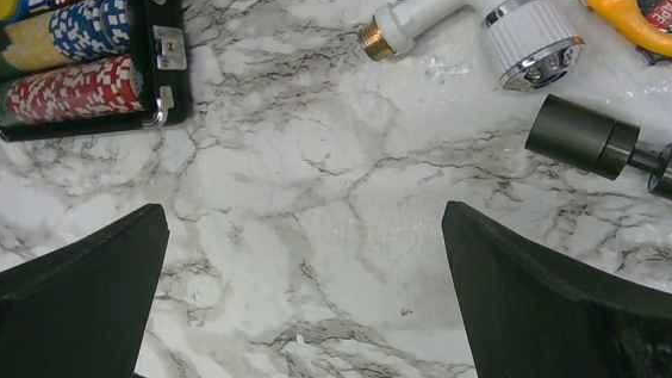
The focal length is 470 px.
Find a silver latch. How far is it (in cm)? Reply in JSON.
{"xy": [170, 47], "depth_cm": 30.8}
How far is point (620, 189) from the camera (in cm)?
21.8
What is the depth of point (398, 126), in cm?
26.7
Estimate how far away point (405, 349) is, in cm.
28.1
